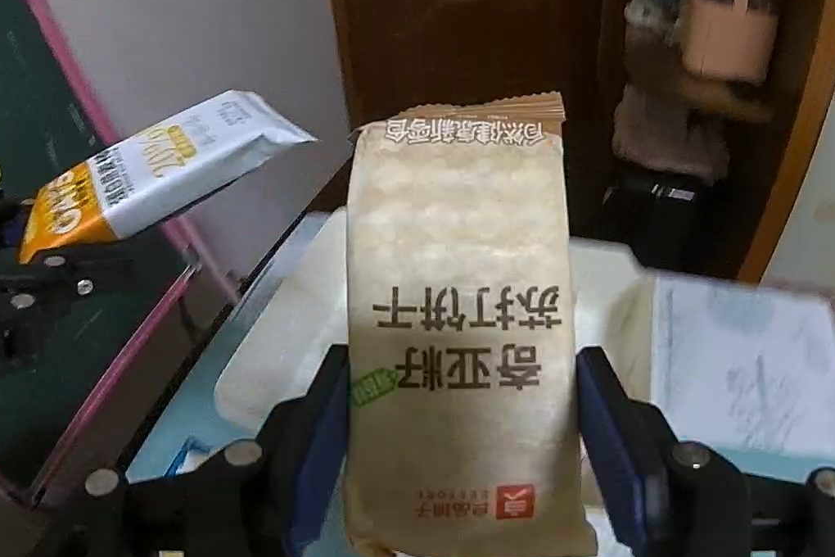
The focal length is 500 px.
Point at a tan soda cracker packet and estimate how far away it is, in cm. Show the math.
Position in the image: (461, 317)
Opposite edges: (349, 344), (574, 330)
Apparent span = √((574 - 349)² + (344 - 330)²) = 225 px
True span ≈ 5.3 cm
Distance = focal length × true span / apparent span = 500 × 5.3 / 225 = 11.8 cm
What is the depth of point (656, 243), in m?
1.21
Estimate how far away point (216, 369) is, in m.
0.45
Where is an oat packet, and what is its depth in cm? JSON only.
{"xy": [162, 174], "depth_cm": 14.6}
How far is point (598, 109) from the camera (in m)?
1.47
